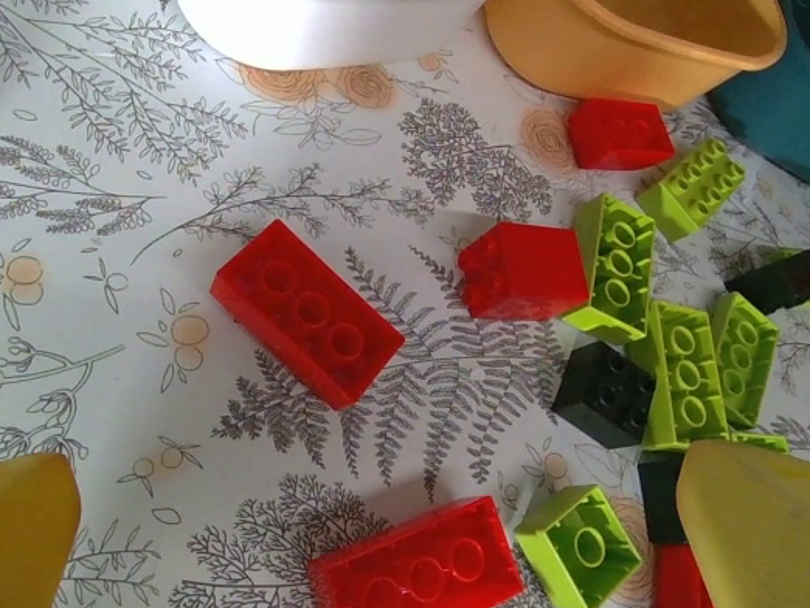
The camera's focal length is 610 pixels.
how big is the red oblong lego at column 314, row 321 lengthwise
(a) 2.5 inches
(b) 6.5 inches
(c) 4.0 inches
(a) 2.5 inches
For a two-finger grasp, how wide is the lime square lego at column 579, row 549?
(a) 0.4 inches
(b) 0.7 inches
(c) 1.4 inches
(c) 1.4 inches
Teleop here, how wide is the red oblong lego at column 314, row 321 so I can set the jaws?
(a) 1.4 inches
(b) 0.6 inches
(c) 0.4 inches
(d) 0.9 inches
(a) 1.4 inches
